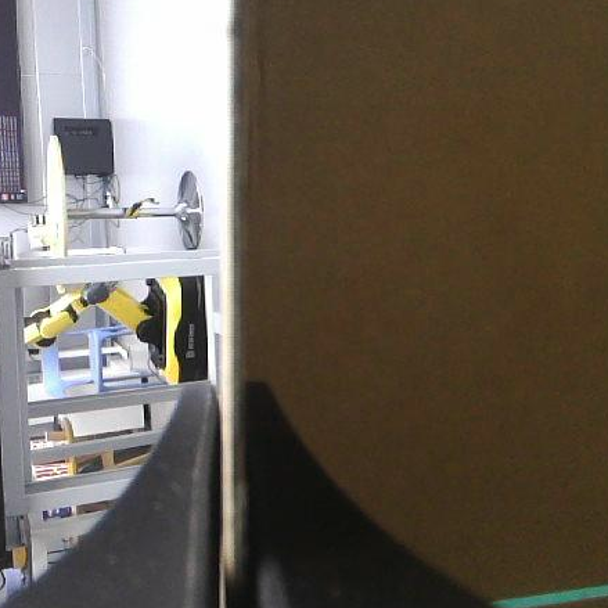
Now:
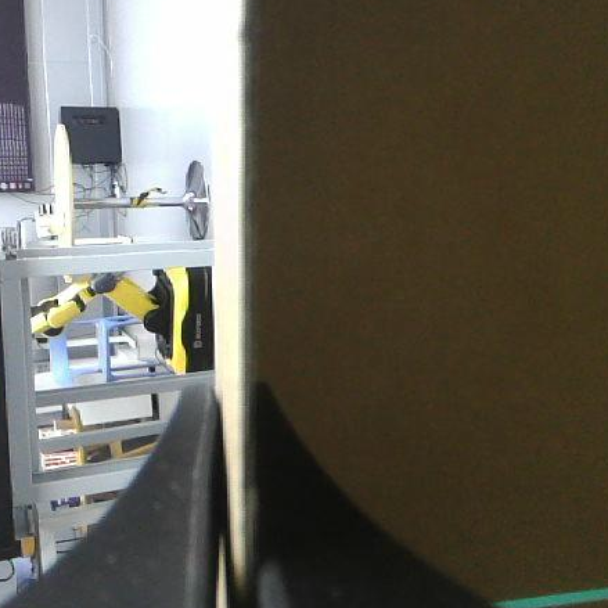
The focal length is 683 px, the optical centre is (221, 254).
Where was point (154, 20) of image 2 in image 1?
[146, 32]
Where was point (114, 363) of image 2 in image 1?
[106, 374]
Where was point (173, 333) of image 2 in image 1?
[166, 343]
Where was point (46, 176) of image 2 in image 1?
[38, 187]
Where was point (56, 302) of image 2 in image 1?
[48, 313]
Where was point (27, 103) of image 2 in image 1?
[19, 115]
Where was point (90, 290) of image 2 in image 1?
[83, 300]
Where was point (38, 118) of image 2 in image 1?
[30, 130]
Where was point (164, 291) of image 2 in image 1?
[156, 301]
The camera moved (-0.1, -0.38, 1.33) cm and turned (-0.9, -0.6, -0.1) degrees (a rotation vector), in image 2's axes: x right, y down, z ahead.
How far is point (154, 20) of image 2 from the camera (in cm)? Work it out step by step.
In image 1: (146, 32)
Lens distortion: small
Without the rotation = (146, 32) rotated by (0.9, 0.6, 0.1) degrees = (153, 20)
Disparity in x = 153 − 154 = -1 px, too small to triangulate
Depth ≈ 470.3 cm
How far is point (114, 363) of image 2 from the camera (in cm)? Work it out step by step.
In image 1: (106, 374)
Lens distortion: small
Without the rotation = (106, 374) rotated by (0.9, 0.6, 0.1) degrees = (113, 363)
Disparity in x = 113 − 114 = -1 px, too small to triangulate
Depth ≈ 535.1 cm
